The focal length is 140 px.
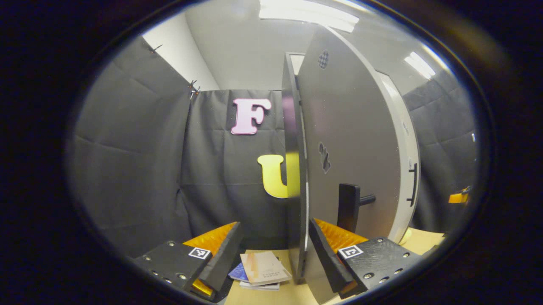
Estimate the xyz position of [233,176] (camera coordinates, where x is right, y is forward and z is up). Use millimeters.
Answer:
(-229, 777, -147)

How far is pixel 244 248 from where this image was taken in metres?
0.664

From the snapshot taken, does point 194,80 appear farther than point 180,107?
Yes

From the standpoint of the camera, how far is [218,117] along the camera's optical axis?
860mm

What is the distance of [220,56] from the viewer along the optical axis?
1.356 m

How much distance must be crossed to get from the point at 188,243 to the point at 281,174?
2.501 feet

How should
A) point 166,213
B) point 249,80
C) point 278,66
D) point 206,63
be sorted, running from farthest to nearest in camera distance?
point 249,80 → point 278,66 → point 206,63 → point 166,213

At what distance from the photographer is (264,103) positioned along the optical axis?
3.110ft

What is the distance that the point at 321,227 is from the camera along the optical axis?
0.110m

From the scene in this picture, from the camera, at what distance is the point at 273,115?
0.944 meters

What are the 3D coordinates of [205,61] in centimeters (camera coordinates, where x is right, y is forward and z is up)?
(-98.1, 137.1, 158.5)

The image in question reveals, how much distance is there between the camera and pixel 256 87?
225.8cm

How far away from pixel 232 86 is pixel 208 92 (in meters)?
1.549

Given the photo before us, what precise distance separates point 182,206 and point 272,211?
1.796 ft

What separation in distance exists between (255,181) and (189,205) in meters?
0.444

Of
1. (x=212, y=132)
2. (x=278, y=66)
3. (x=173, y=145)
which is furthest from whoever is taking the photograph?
(x=278, y=66)

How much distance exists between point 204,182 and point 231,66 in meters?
1.983

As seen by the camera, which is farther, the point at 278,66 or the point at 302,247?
the point at 278,66

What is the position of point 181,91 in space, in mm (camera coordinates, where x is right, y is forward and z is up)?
(-666, 735, 534)

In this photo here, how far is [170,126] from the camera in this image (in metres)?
0.649

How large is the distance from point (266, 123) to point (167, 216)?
0.909 metres

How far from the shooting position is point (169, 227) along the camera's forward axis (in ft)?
1.498
